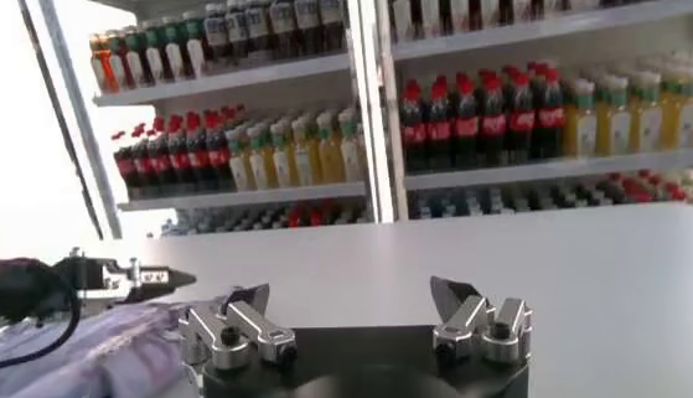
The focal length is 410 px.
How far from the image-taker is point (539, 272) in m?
0.482

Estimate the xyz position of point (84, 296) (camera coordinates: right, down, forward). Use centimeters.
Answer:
(-21.1, 7.9, 32.6)

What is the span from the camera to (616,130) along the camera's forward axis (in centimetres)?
103.0

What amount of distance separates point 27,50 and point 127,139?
1.171 meters

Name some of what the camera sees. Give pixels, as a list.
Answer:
- shirt [103,358]

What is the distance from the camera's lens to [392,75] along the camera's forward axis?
1.103m

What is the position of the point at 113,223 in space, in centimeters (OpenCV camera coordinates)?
(-128.3, 13.6, 223.3)

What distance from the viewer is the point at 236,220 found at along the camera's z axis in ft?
4.971

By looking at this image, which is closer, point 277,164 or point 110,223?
point 277,164

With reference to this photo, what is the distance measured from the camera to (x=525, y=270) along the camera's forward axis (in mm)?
490

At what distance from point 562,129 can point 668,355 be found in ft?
2.807

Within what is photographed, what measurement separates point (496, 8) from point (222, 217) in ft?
3.723

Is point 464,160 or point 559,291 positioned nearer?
point 559,291

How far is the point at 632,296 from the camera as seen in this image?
0.414 m

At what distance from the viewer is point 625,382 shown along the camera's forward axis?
0.317 m

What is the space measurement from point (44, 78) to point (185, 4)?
55.4 cm

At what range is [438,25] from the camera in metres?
1.083

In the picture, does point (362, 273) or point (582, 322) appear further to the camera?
point (362, 273)
